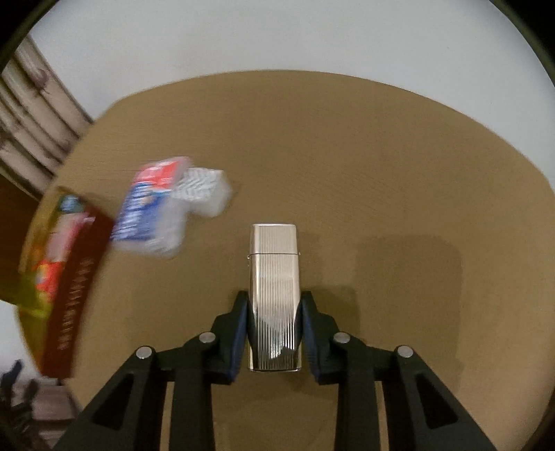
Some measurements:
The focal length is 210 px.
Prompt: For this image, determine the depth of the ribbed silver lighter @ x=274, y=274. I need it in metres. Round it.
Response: 0.12 m from the camera.

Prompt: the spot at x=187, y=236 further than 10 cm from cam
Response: Yes.

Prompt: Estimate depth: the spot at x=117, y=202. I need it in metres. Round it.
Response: 0.22 m from the camera.

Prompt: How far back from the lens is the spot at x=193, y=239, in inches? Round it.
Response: That's 7 in.

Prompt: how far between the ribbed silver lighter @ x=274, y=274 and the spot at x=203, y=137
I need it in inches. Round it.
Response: I'd say 8 in.

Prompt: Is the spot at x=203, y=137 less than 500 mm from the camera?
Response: Yes.

